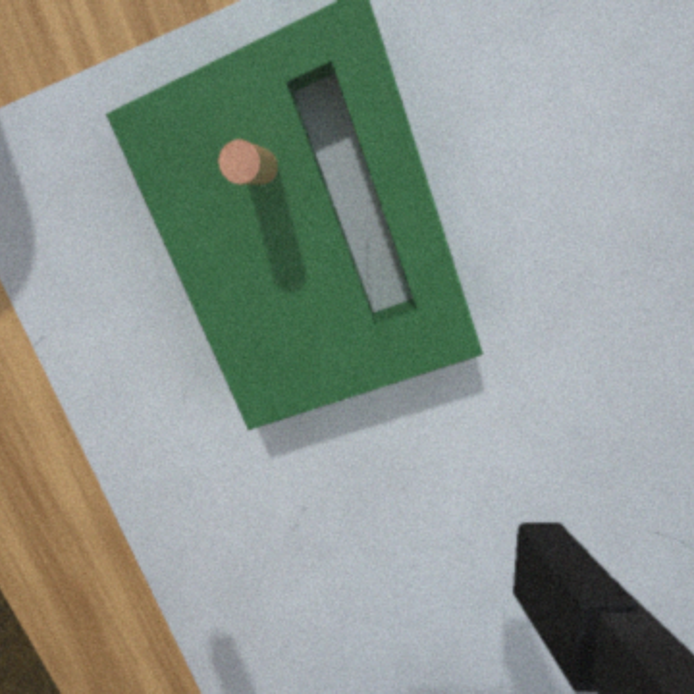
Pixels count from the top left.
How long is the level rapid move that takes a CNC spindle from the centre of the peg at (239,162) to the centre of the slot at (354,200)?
1.0 inches.
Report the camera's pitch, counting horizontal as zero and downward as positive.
73 degrees.
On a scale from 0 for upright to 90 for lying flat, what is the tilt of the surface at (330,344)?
90 degrees.
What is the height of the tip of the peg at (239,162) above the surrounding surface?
1.0 inches.
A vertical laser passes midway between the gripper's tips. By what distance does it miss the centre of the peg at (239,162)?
2.6 inches.
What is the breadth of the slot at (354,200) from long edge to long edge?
0.5 inches.
